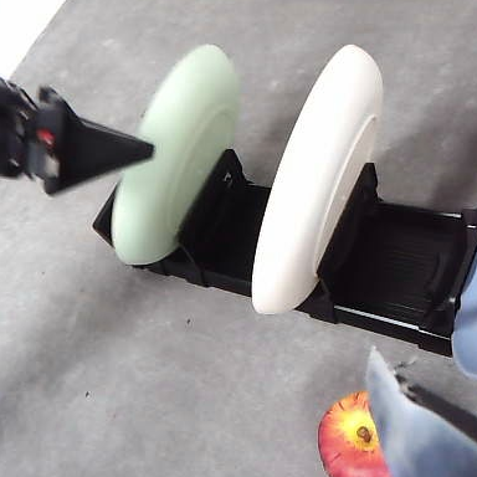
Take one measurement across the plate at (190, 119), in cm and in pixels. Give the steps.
Real size ≈ 18.7 cm
Edges: (123, 260), (225, 54)
Size in the image = √((225 − 123)² + (260 − 54)²) = 230 px
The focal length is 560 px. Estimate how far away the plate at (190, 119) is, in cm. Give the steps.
Depth = focal length × real size ÷ size in the image = 560 × 18.7 ÷ 230 = 45.5 cm
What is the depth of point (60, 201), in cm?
72.0
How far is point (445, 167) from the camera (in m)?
0.498
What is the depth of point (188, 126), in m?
0.419
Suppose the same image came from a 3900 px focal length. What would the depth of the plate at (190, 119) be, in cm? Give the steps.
Depth = focal length × real size ÷ size in the image = 3900 × 18.7 ÷ 230 = 317.1 cm
